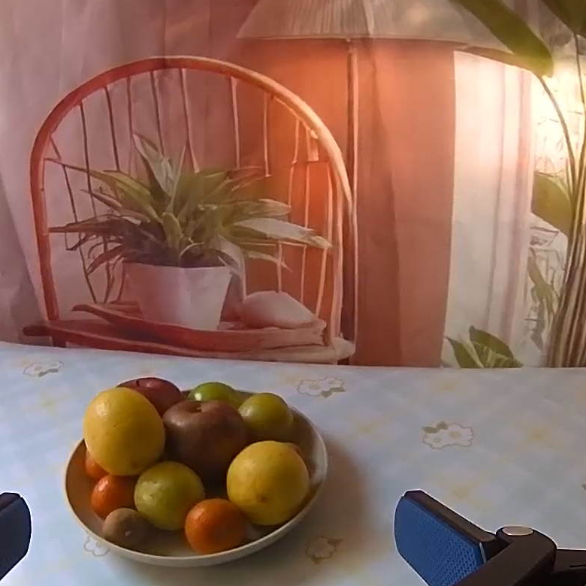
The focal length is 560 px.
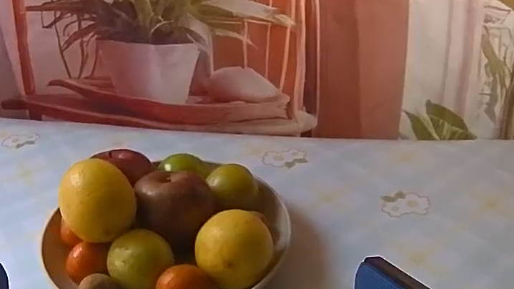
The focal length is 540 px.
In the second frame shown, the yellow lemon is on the left.
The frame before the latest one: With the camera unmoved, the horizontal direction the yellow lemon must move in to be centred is right.
